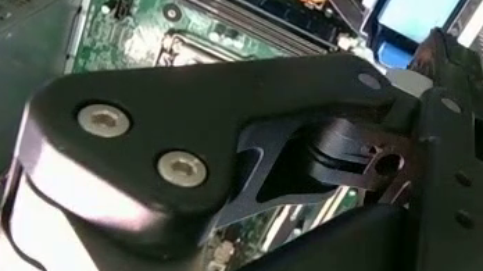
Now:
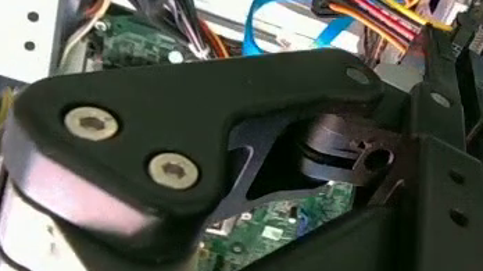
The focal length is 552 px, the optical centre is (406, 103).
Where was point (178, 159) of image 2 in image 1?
on the gripper
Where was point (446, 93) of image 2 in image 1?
moved
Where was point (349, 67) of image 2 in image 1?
on the gripper
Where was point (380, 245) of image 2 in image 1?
on the gripper
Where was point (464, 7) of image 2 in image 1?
out of view
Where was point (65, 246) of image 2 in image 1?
on the gripper
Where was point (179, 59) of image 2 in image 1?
out of view
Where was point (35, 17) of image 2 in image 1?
out of view
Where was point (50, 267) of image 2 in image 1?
on the gripper
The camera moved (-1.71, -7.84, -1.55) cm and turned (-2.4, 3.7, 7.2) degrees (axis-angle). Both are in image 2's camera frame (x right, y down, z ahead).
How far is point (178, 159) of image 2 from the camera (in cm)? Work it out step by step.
Same point in image 1: it moves with the camera, so can't triangulate
Estimated depth: about 7.5 cm
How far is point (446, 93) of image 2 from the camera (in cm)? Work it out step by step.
Same point in image 1: it moved, so can't triangulate
Estimated depth: about 13.4 cm
